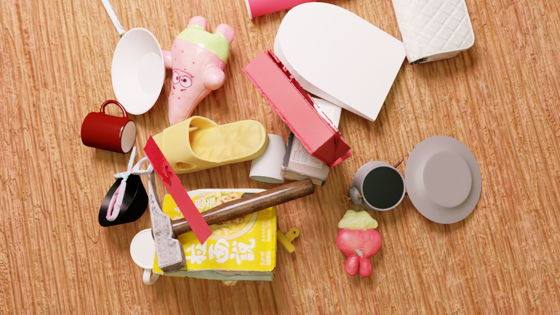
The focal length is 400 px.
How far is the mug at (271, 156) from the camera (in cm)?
82.3
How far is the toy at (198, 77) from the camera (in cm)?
82.8
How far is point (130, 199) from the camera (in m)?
0.785
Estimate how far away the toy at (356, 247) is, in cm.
80.6
